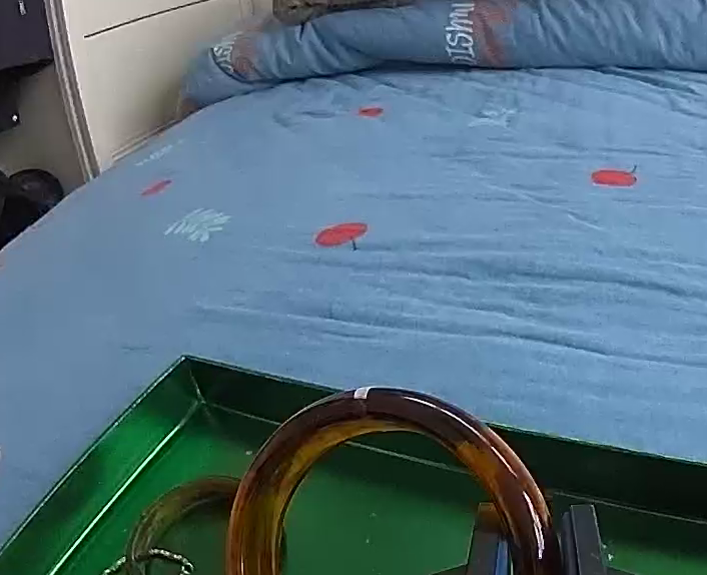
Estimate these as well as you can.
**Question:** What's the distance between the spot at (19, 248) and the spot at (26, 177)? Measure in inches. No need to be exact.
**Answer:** Estimated: 32 inches.

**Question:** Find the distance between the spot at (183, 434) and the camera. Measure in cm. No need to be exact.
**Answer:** Roughly 33 centimeters from the viewpoint.

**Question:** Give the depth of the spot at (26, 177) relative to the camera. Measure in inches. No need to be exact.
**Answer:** Somewhere near 56 inches.

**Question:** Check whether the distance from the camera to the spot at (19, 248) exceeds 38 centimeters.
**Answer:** yes

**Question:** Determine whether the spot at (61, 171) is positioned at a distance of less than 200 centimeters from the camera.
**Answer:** yes

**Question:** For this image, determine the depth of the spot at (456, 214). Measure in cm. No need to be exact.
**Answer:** 51 centimeters, roughly.

